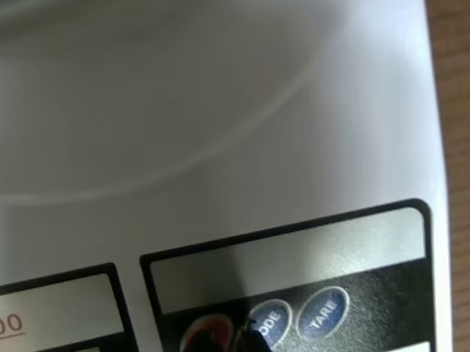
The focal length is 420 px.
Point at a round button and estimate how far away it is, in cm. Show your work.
Position in the image: (324, 311)
Edge pixels: (301, 335), (345, 291)
Size in pixels = sqrt((345 - 301)**2 + (335 - 291)**2) = 62 px
True size ~ 1.5 cm
Depth = focal length * true size / size in pixels = 420 * 1.5 / 62 = 10.2 cm
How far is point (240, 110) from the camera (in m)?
0.087
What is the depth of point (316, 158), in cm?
9.2
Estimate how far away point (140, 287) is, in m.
0.094
